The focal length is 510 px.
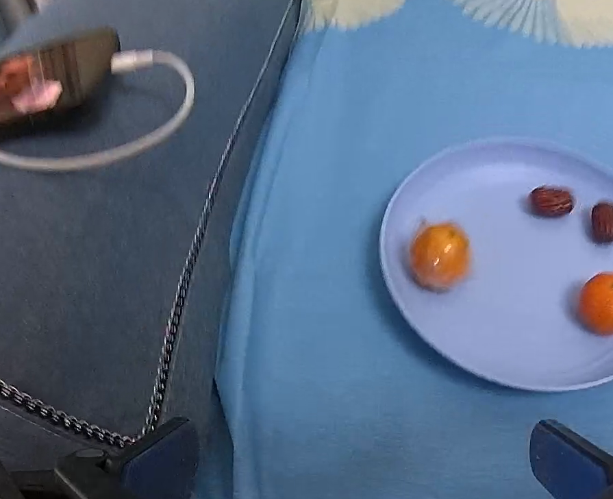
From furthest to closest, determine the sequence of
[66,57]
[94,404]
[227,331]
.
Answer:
1. [227,331]
2. [66,57]
3. [94,404]

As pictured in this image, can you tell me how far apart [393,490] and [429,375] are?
0.071 metres

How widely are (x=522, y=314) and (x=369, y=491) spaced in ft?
0.478

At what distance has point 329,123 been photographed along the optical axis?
43.5 cm

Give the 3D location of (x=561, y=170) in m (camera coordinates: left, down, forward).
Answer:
(-0.191, -0.064, 0.349)

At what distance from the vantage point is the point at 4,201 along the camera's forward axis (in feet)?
0.706

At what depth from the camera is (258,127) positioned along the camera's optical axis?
0.425 meters

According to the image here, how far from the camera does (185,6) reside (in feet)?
1.140

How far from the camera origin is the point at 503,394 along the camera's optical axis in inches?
10.63

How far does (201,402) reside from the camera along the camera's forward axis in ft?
0.886

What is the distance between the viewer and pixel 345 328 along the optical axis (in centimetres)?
31.2

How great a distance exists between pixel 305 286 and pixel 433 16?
38.5 cm

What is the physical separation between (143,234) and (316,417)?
0.461 ft

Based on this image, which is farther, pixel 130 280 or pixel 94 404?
pixel 130 280

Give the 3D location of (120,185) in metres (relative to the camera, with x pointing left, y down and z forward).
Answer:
(0.097, -0.034, 0.251)

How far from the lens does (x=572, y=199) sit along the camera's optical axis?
1.083ft

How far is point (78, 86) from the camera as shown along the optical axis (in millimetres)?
234

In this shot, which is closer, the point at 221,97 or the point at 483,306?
the point at 483,306

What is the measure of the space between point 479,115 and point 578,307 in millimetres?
207

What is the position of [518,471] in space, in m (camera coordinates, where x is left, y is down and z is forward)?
(-0.115, 0.121, 0.243)

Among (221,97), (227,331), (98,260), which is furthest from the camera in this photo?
(221,97)

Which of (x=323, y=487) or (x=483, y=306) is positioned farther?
(x=483, y=306)

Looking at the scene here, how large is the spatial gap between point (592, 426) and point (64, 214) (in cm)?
30.5
